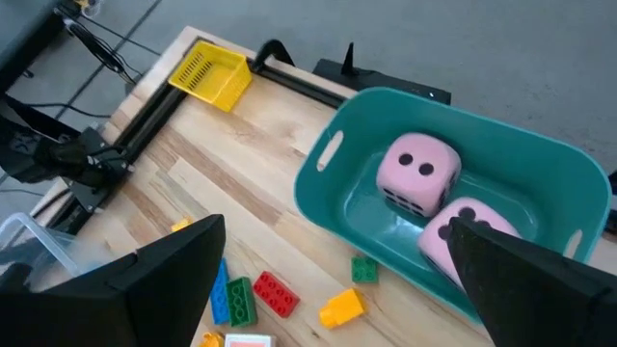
[request] Getting the teal tub seen at (534, 177) to the yellow-orange block seen at (343, 308) means moving it which way on screen, right or left?
[reply] Left
[request] The yellow-orange block seen at (343, 308) won't move. To reach it, does the teal tub seen at (534, 177) go up or down in the image?
[reply] Down
[request] moving the gripper 440 millimeters forward: do the fingertips end up short of the teal tub seen at (534, 177)?
[reply] No
